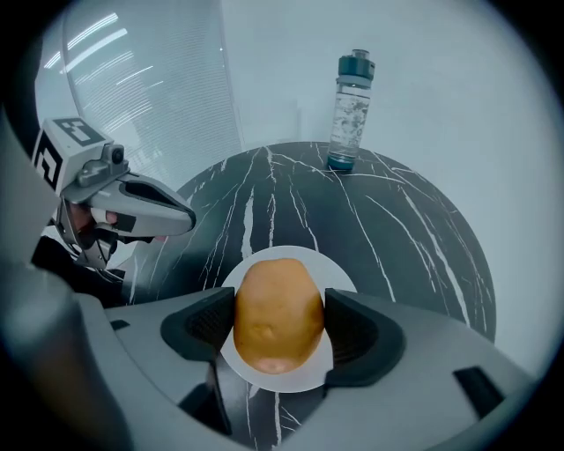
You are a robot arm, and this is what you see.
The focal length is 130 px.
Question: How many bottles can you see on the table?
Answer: There is one bottle on the table.

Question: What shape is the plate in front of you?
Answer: The plate is round.

Question: Distance of the small white plate at (326,265) relative to the point at (285,329)? Give it in centimetres.
Answer: It's about 9.9 cm.

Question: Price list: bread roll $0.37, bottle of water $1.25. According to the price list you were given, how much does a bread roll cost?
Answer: $0.37

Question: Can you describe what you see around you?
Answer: My gripper's jaws are on either side of a smooth orange-brown item, with a white plate behind it. The plate sits on a dark table with white veins, and a clear bottle with a teal lid stands near the far edge. On the left there is another gripper device with black-and-white markers on it.

